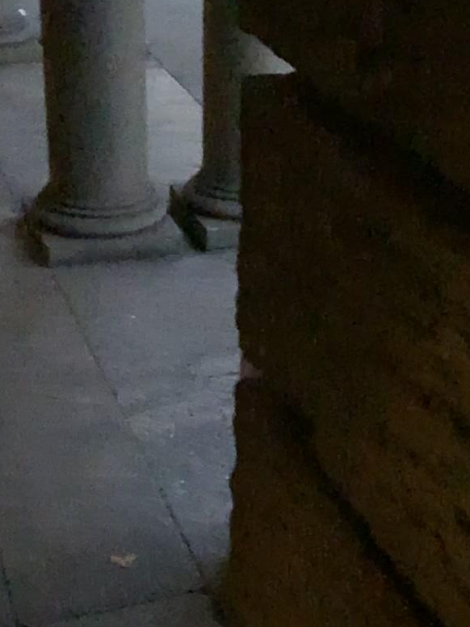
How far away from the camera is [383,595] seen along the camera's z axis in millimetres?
1575

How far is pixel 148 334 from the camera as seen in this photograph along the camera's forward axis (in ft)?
15.6

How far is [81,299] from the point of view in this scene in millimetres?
5021

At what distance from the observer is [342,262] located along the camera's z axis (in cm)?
159

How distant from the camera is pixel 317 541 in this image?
1770 mm

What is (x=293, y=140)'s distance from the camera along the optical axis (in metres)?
1.70

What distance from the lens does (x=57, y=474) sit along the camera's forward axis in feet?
13.0
